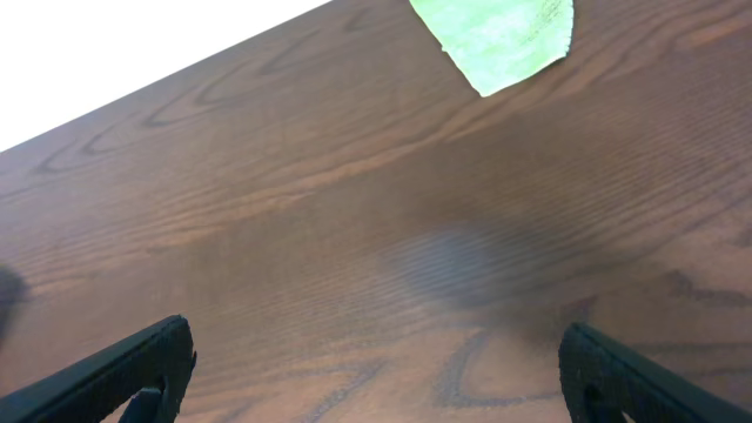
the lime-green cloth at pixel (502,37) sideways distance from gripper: right by 5.4 inches
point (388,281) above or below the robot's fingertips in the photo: above
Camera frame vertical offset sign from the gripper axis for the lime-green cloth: up
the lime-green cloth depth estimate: 16.2 inches
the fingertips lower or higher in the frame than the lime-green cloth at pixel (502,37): lower
